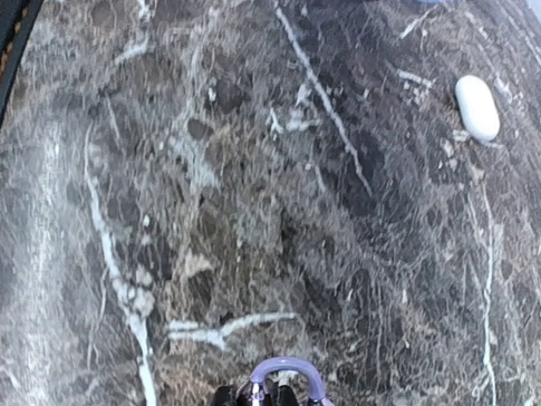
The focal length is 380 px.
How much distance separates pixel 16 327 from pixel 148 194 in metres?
0.105

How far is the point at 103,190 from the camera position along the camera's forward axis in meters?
0.200

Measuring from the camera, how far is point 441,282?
244mm

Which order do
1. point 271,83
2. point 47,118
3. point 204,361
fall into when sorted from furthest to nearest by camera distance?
point 271,83, point 47,118, point 204,361

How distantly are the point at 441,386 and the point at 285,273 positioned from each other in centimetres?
13.3

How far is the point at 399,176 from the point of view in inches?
10.45

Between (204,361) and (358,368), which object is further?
(358,368)

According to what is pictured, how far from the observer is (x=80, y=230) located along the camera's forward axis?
0.189 meters

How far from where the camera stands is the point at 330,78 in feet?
0.923

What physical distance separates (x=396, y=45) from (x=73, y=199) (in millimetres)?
301

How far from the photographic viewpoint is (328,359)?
203 mm

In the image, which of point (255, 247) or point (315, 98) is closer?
point (255, 247)

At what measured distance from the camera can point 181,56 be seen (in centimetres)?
24.9

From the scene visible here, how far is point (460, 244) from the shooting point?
0.261 metres

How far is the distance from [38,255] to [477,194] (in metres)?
0.317

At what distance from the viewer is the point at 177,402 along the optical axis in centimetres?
17.2

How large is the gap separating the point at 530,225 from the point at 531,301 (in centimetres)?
7.1

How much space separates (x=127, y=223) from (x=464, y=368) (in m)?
0.238

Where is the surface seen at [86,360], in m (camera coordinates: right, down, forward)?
(-0.092, 0.080, 0.166)

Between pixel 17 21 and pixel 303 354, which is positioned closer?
pixel 303 354

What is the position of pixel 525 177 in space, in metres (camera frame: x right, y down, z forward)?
(0.251, -0.025, 0.318)

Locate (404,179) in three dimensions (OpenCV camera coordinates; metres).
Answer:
(0.097, -0.017, 0.266)

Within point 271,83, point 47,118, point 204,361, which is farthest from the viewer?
point 271,83
